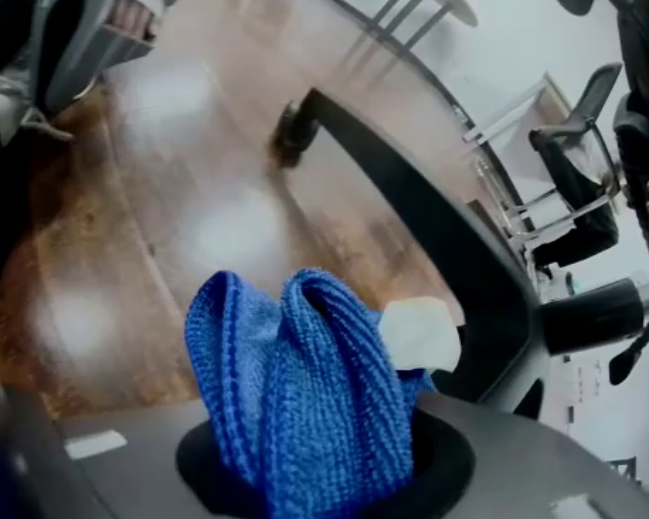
what depth is the point at [482, 109] at
Round it.
approx. 163 cm

Given 12 cm, is the point at [291, 231] nearer the camera than that?
nope

Give the depth of the point at [189, 182] relative to the camera. Round it.
approx. 20 cm

Tell me how far into the scene the point at [209, 207] sits, measured from the camera. Round it.
approx. 20 cm

What is the distance between the point at [189, 182] and the point at [291, 231], measured point to point? Round it.
approx. 12 cm

